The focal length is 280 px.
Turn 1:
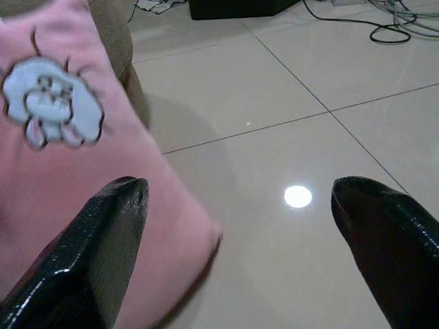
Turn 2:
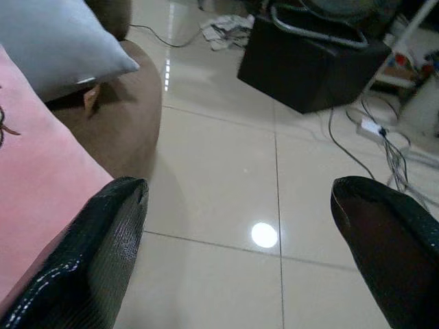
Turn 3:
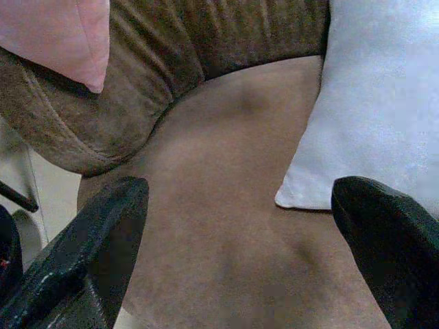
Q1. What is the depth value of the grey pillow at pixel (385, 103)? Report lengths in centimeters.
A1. ~25.3 cm

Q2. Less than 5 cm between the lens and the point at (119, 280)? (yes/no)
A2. no

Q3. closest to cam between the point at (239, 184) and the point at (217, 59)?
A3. the point at (239, 184)

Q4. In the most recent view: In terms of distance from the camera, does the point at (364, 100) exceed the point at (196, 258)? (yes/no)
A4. no

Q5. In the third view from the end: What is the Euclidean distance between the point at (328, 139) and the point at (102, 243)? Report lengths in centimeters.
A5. ~65.6 cm

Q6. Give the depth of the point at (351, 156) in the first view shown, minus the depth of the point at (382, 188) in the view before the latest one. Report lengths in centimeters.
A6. 52.4 cm

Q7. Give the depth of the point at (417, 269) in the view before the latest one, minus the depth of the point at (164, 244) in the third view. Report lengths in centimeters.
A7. -29.3 cm

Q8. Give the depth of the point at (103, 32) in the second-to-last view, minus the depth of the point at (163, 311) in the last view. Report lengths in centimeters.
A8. 16.7 cm

